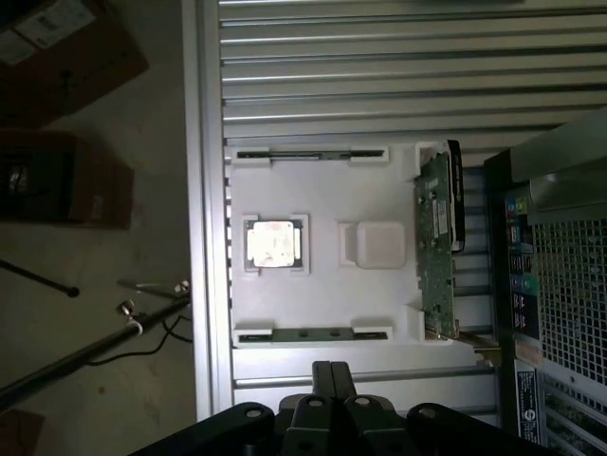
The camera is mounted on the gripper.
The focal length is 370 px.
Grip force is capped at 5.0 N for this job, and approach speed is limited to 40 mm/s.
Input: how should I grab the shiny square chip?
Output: By its edges, gently
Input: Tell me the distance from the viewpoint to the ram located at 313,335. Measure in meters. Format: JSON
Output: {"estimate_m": 0.344}
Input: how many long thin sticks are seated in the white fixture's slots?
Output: There are two.
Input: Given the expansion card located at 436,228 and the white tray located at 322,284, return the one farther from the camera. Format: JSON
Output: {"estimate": "white tray"}
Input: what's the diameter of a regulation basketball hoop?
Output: A regulation basketball hoop is 18 inches (about 46 cm) in diameter.
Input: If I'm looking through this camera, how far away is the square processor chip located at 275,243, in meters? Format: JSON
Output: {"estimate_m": 0.348}
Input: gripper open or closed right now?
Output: Closed
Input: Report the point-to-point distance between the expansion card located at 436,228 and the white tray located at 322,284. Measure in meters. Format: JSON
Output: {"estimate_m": 0.117}
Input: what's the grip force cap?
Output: The grip force is capped at 5.0 N.
